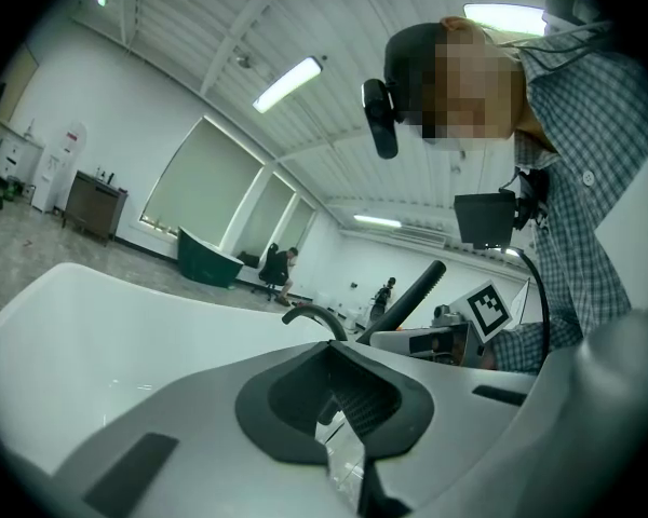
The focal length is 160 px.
Between point 181,179 and point 248,239, the more distant from the lens is point 248,239.
Relative to the camera, point 338,303 sits at a depth of 5.10 meters.
Along the camera's viewing axis, point 422,255 is 4.15 meters out.
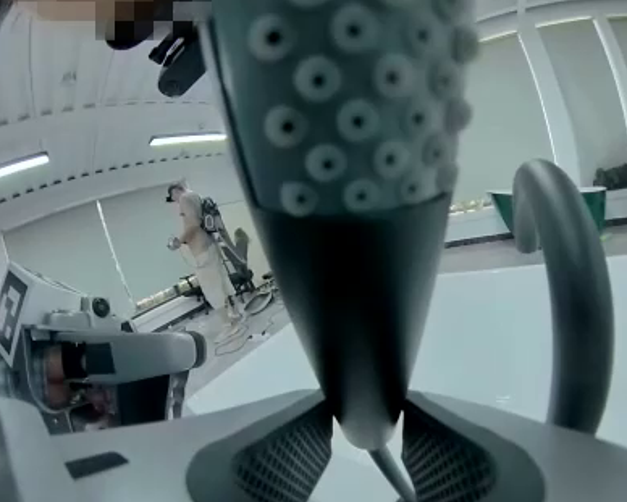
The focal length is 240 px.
Between point 558,176 and point 458,281, the more distant from the lens is point 458,281.
Relative to the camera, point 459,280 sits at a depth of 0.79 meters.
Along the camera's viewing axis, point 513,152 is 2.46 meters out.
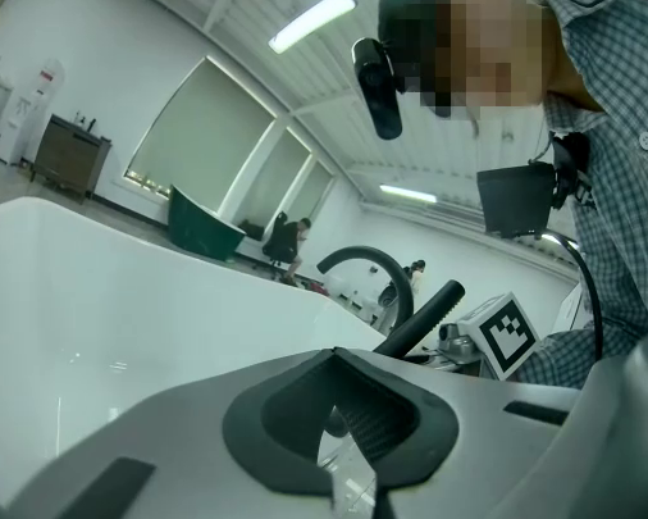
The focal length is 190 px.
Between point 443,159 and point 360,135, the more distant from the lens is point 360,135.
Relative to the camera, point 405,140 sits at a depth of 2.73 meters.
Along the camera's viewing axis, point 277,128 is 3.24 meters out.
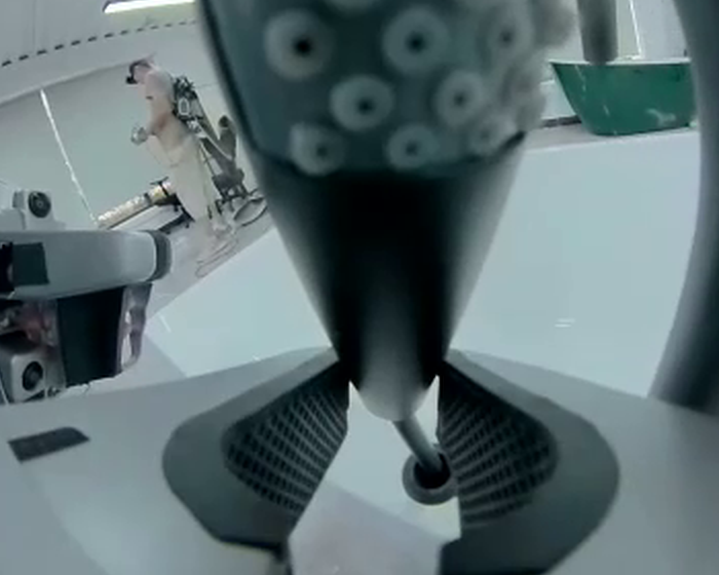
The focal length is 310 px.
Between point 155,15 and point 204,81, the more distant from the lens is point 204,81.
Relative to the camera, point 670,202 sits at a depth of 0.52 meters.
Along the camera's viewing axis, point 111,101 is 3.54 meters out.
